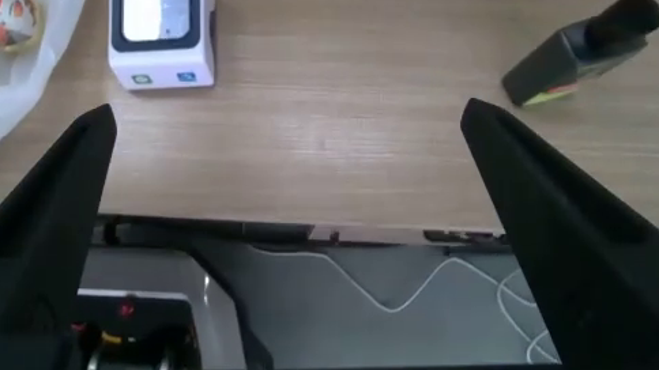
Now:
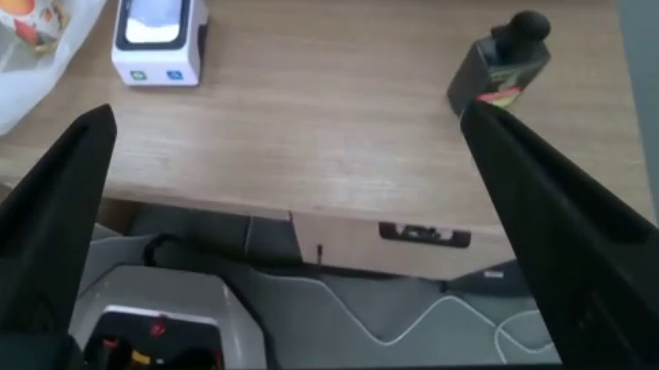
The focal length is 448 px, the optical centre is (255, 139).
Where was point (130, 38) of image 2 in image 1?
[128, 36]
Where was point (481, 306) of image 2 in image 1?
[484, 265]
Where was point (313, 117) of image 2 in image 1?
[353, 117]
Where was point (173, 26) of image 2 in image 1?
[180, 18]
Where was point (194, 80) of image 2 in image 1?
[209, 81]
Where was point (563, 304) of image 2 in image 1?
on the gripper
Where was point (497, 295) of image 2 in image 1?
[501, 253]
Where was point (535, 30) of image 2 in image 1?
[649, 21]
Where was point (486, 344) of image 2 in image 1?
[490, 303]
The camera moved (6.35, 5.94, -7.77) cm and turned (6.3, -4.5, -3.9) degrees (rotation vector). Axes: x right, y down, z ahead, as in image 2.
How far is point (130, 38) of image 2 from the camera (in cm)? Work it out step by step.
Same point in image 1: (128, 36)
Lens distortion: small
Corrected for the turn = (128, 36) rotated by (-6.3, 4.5, 3.9) degrees = (173, 81)
Shift in x = 173 - 130 = 43 px
Pixels from centre = 173 - 255 = -82 px
Depth = (focal length * move right - pixels from centre * move ahead) / shift = (448 * 6.35 - (-82) * (-7.77)) / 43 = (2844.8 - 637.14) / 43 = 2207.66 / 43 = 51.3 cm
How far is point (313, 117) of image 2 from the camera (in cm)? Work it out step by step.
Same point in image 1: (353, 117)
Lens distortion: small
Corrected for the turn = (353, 117) rotated by (-6.3, 4.5, 3.9) degrees = (390, 174)
Shift in x = 390 - 313 = 77 px
Pixels from centre = 390 - 255 = 135 px
Depth = (focal length * move right - pixels from centre * move ahead) / shift = (448 * 6.35 - 135 * (-7.77)) / 77 = (2844.8 - (-1048.95)) / 77 = 3893.75 / 77 = 50.6 cm
